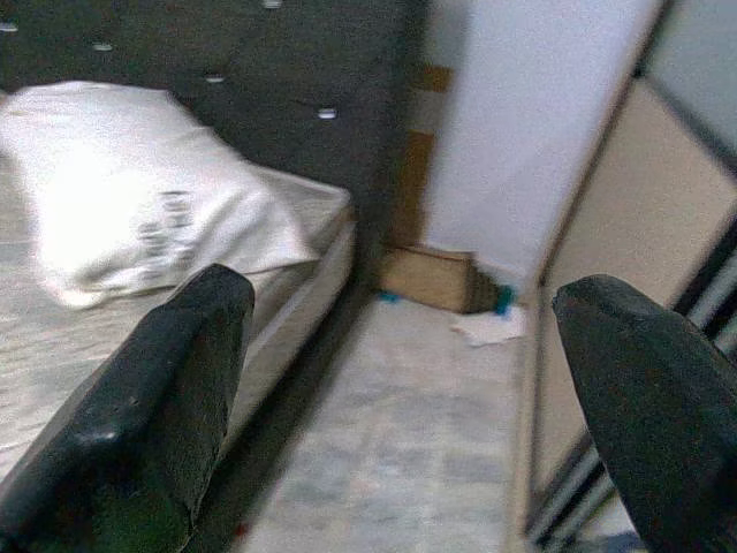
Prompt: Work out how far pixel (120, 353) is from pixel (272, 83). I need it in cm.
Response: 100.5 cm

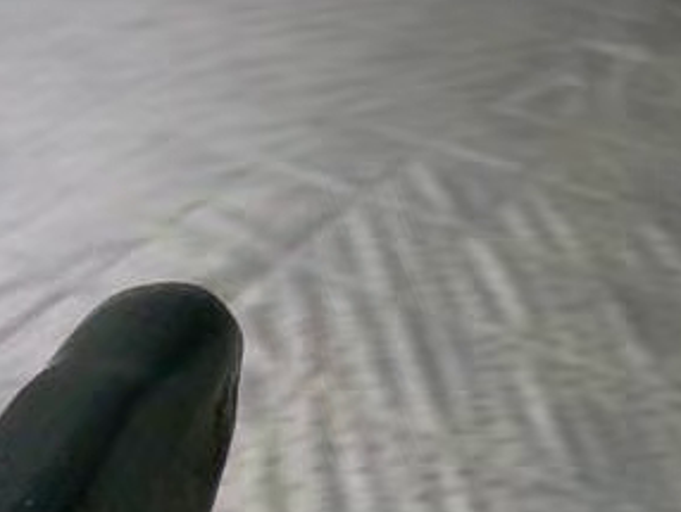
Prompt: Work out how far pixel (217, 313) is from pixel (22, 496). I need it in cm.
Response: 3.6 cm

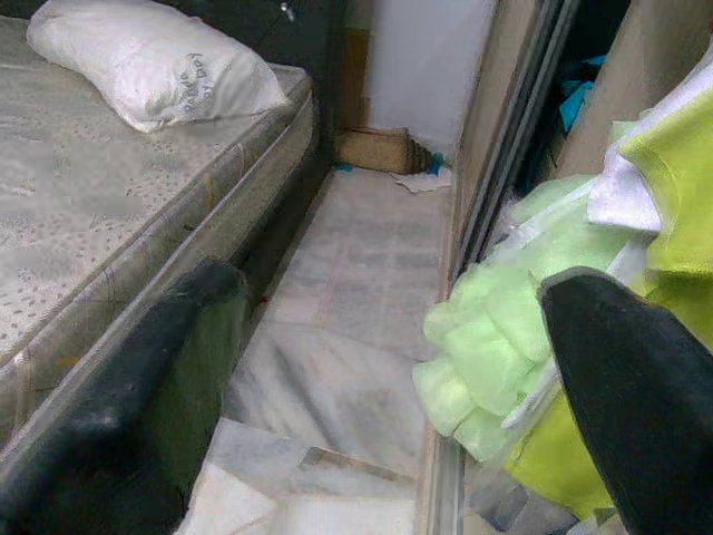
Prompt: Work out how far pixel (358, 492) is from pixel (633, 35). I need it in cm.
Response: 92.0 cm

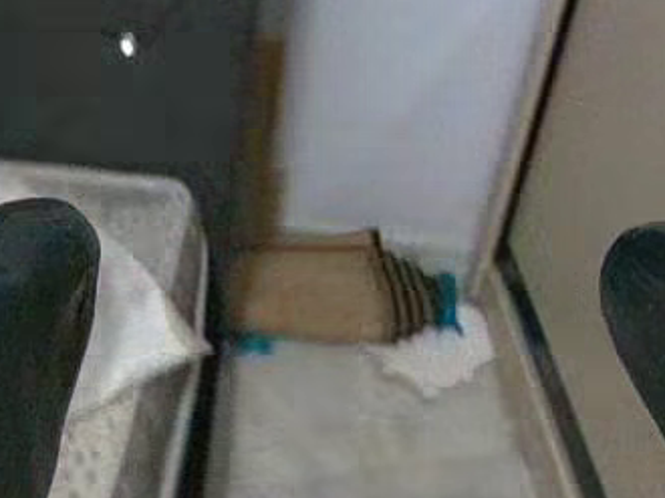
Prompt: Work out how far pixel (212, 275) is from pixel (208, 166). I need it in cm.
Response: 15.0 cm

